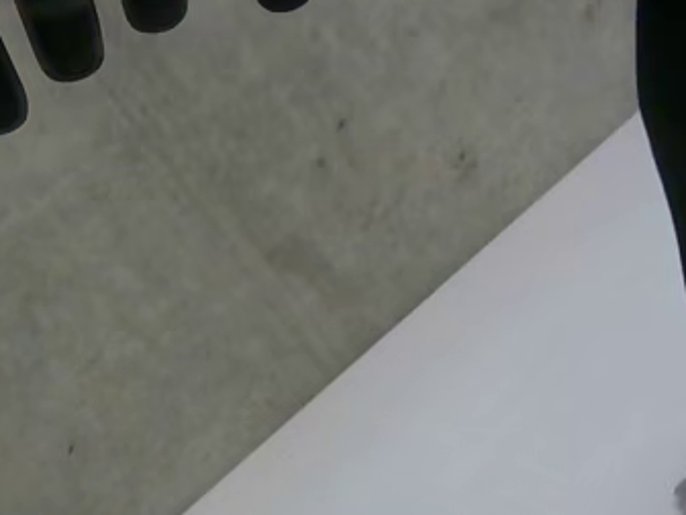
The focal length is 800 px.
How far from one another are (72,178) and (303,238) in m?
0.19

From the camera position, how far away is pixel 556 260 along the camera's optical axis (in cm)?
58.8

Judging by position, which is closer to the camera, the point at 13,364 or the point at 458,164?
the point at 13,364

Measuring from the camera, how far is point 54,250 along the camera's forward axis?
2.017ft

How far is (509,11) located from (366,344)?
33.7 cm

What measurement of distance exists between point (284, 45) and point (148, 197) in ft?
0.57

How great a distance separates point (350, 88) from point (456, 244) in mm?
168

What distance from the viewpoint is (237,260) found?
666 millimetres

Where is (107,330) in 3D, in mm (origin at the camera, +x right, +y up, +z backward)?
(-187, -58, -626)

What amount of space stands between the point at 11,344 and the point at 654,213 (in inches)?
18.72

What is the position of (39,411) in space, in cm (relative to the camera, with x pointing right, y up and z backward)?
(-23.5, -12.0, -60.6)

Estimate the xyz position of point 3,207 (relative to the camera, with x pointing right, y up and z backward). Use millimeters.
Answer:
(-260, 38, -603)

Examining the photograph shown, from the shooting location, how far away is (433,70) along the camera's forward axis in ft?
2.41

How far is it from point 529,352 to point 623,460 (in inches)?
5.82

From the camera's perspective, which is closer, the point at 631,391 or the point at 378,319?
the point at 631,391

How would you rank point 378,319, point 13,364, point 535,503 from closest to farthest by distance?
point 535,503 < point 13,364 < point 378,319

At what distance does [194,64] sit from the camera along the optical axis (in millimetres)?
659

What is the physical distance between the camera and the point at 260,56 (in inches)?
26.71

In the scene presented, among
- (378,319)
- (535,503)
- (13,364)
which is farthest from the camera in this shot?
(378,319)

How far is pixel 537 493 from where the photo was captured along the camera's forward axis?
356 millimetres

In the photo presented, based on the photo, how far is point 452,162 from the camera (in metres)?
0.74

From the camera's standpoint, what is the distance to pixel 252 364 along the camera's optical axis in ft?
2.19
